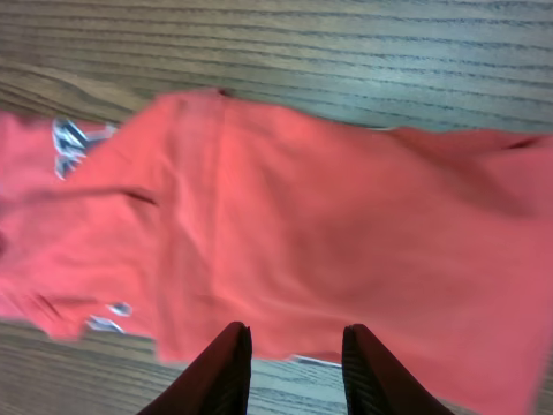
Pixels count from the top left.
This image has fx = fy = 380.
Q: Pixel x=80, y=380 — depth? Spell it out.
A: three hundred nine millimetres
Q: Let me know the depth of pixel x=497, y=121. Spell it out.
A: one hundred ninety-five millimetres
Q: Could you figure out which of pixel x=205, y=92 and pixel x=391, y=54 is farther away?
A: pixel x=205, y=92
